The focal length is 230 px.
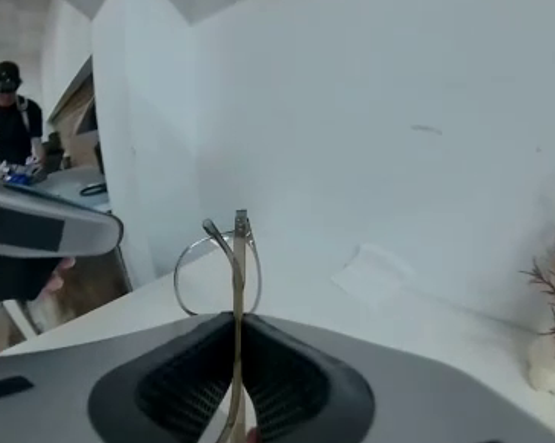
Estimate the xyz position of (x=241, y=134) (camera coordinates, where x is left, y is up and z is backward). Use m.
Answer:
(0.083, 0.207, -0.517)

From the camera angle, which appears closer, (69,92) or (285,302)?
(285,302)

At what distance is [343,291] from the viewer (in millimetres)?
410

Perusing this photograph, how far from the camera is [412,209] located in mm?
363

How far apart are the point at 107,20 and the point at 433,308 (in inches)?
41.82

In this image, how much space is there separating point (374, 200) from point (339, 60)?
25.0cm

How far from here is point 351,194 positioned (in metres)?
0.42

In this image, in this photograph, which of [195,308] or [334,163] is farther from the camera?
[334,163]

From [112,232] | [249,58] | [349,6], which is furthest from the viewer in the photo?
[249,58]

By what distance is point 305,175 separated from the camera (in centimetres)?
45.9

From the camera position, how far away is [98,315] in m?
0.30

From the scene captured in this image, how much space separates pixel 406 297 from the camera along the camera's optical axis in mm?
393

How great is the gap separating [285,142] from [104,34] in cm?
67.1

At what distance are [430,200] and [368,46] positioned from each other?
10.45 inches

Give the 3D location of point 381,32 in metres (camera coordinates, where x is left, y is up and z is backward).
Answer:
(-0.175, 0.289, -0.283)

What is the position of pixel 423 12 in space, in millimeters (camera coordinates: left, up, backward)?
(-228, 297, -237)

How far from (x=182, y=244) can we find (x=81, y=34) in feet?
4.22

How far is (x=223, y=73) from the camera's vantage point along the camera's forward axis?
482 millimetres

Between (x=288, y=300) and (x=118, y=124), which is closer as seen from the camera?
(x=288, y=300)

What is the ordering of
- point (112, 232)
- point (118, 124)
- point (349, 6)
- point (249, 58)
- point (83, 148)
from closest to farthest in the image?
point (112, 232) → point (349, 6) → point (249, 58) → point (118, 124) → point (83, 148)

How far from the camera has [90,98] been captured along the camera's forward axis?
1186 mm

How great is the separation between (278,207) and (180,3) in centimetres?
62.3

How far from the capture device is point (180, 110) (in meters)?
0.55
